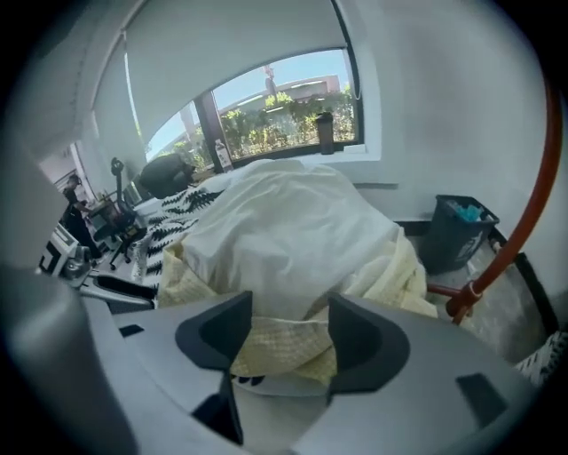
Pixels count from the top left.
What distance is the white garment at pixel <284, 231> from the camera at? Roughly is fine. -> Looks like 18 centimetres.
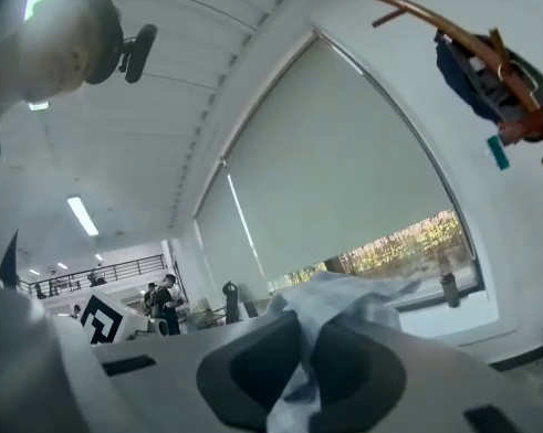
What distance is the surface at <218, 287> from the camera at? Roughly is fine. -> Looks like 283 centimetres.
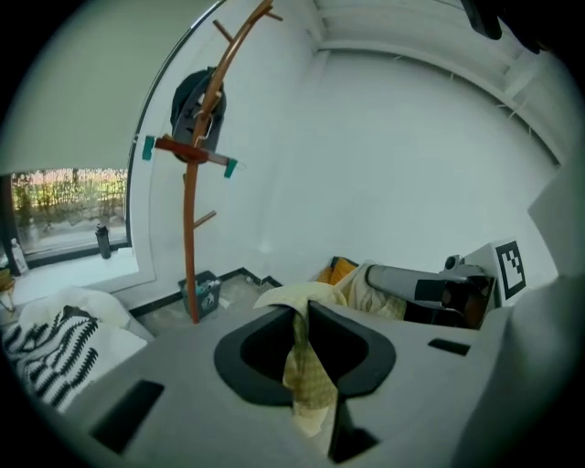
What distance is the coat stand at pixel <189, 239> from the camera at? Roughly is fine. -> Looks like 38 centimetres.
